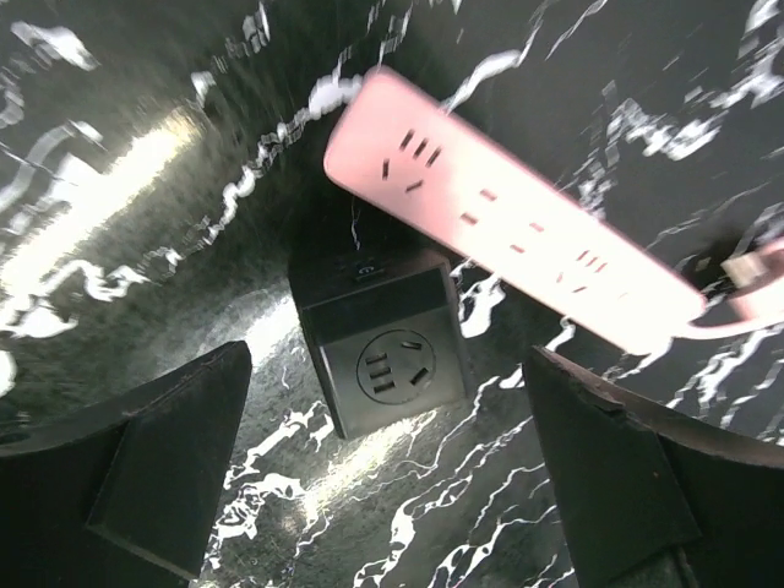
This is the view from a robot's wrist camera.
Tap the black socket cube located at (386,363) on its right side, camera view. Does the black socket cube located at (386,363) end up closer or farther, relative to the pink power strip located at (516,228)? Farther.
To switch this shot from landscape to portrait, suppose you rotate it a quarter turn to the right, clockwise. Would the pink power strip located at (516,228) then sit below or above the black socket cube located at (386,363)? Below.
